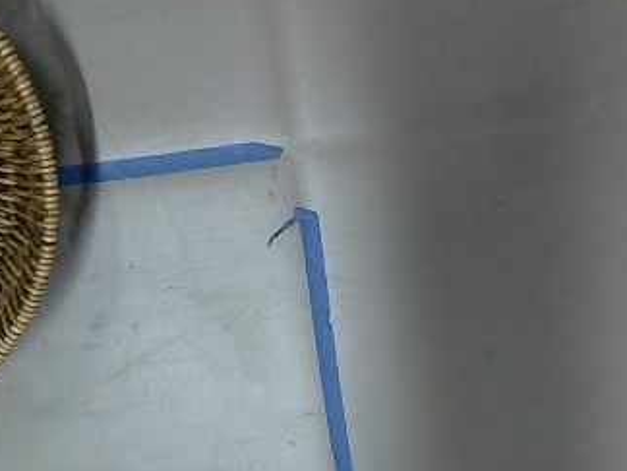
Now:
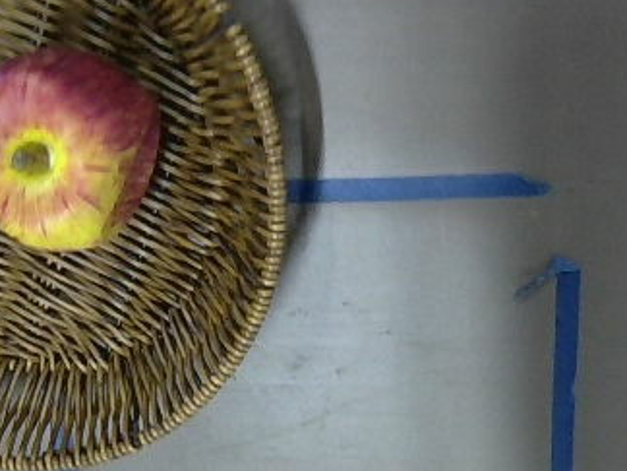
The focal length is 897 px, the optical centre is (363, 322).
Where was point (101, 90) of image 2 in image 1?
out of view
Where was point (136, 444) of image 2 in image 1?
out of view
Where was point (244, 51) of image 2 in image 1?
[6, 52]
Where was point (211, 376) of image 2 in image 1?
[11, 327]
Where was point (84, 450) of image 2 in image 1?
out of view
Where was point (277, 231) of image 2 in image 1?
[51, 195]
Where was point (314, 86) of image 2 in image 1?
[81, 86]
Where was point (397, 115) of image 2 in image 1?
[151, 103]
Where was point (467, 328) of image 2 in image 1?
[234, 277]
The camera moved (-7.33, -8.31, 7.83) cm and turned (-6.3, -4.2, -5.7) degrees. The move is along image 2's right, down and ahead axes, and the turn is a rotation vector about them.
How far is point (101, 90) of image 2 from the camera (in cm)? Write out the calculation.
Match in image 1: out of view, so can't triangulate
Depth by eye ~ 31.0 cm
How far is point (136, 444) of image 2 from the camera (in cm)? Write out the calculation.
Match in image 1: out of view, so can't triangulate
Depth by eye ~ 38.2 cm
